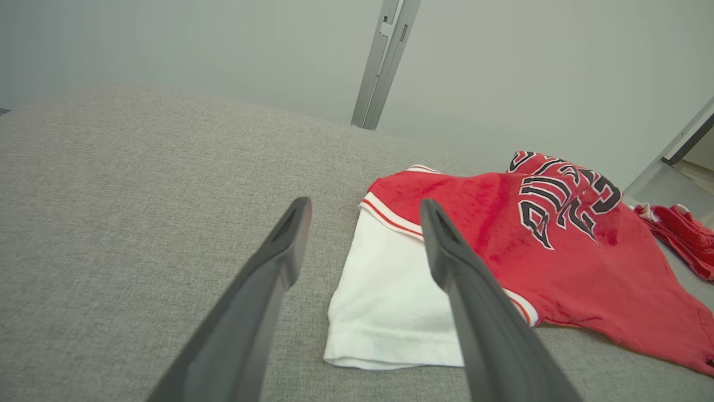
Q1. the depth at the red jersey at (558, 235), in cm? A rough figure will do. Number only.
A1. 27

